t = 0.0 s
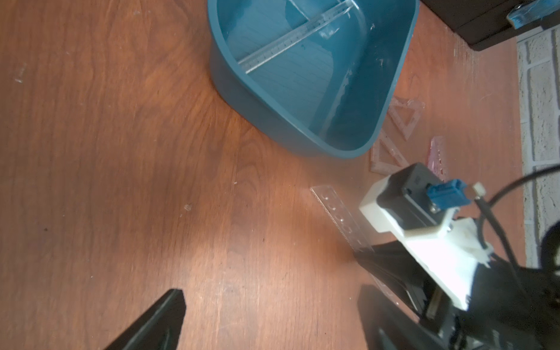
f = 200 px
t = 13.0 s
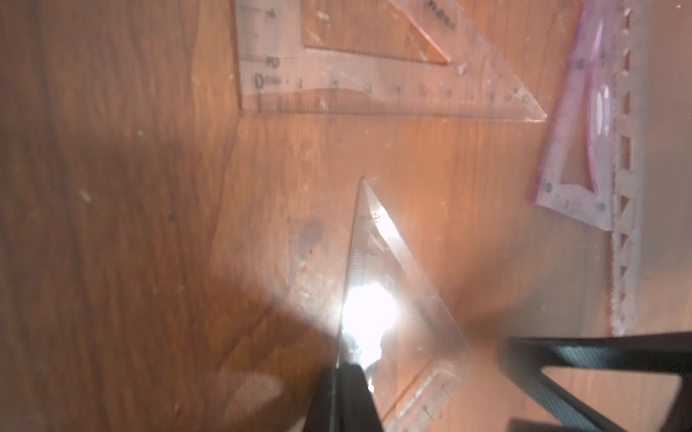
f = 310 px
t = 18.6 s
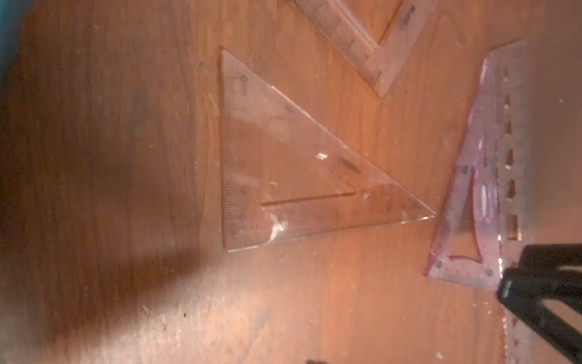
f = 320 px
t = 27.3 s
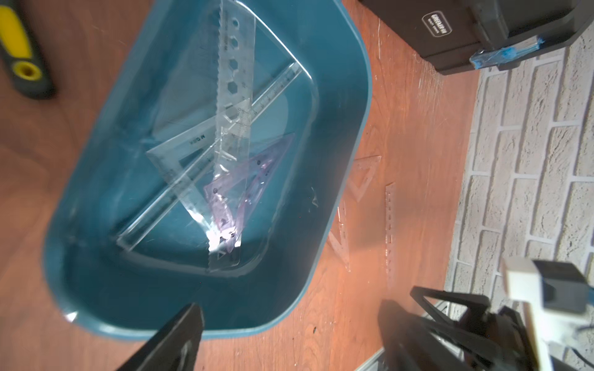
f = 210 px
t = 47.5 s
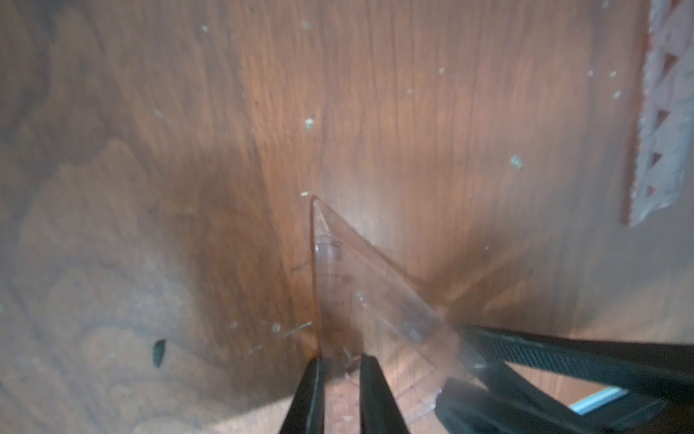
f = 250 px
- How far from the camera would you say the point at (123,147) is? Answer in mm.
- approximately 61 millimetres
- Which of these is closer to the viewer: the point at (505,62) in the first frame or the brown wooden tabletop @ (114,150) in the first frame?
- the brown wooden tabletop @ (114,150) in the first frame
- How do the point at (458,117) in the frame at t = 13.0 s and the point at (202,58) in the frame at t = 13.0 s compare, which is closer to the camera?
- the point at (202,58) in the frame at t = 13.0 s
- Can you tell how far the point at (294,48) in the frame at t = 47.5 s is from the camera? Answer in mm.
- approximately 65 millimetres
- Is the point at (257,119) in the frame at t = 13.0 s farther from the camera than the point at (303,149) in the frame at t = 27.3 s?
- no
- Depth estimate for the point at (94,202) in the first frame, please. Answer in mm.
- approximately 140 millimetres
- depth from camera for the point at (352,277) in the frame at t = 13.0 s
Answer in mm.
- approximately 97 millimetres
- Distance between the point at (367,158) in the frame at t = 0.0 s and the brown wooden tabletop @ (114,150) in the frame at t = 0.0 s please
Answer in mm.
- approximately 272 millimetres
